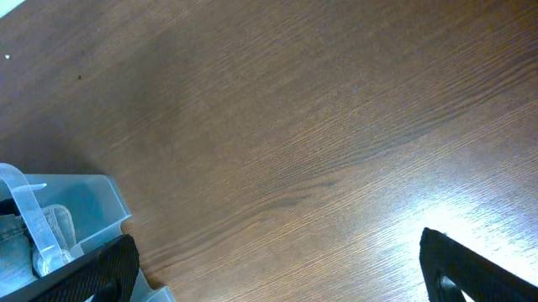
| the pale denim garment at pixel (x=15, y=275) offset from the jaw tips along pointing direction (inches) | 4.0 |
| the pale denim garment at pixel (x=15, y=275) up/down from approach axis (gripper frame) (inches; positive means down) | 5.3 |
| side offset from the jaws to the pale denim garment at pixel (x=15, y=275) (inches; count right as positive) | -8.9 |
